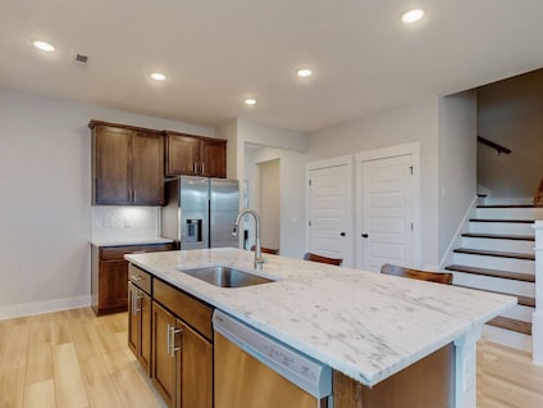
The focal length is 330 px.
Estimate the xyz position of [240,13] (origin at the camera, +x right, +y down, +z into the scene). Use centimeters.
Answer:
(-23, -133, 237)

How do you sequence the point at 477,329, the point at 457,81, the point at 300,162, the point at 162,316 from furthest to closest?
1. the point at 300,162
2. the point at 457,81
3. the point at 162,316
4. the point at 477,329

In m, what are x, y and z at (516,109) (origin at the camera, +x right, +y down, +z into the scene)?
(3.93, -1.51, 5.59)

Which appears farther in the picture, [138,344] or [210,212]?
[210,212]

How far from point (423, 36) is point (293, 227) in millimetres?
3926

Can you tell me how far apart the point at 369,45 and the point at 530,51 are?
1.42 metres

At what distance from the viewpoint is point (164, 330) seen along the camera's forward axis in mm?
1913

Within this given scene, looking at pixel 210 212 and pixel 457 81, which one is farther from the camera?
pixel 210 212

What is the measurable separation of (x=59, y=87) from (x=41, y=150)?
0.82m

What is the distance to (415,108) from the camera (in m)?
4.30

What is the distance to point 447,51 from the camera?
2970 mm

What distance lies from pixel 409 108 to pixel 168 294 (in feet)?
12.6

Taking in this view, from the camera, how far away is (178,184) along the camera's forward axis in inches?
168

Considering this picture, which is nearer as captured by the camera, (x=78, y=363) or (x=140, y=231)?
(x=78, y=363)

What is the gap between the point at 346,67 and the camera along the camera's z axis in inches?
129

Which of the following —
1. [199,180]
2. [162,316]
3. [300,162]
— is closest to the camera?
[162,316]

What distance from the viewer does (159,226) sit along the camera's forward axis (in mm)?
4775

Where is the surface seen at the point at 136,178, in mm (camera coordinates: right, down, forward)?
(-1775, -321, 4279)

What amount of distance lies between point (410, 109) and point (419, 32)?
1833 millimetres

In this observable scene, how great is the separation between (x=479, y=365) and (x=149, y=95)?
167 inches

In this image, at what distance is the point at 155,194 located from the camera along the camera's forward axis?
175 inches

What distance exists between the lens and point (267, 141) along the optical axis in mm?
5301

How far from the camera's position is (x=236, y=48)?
2862 mm
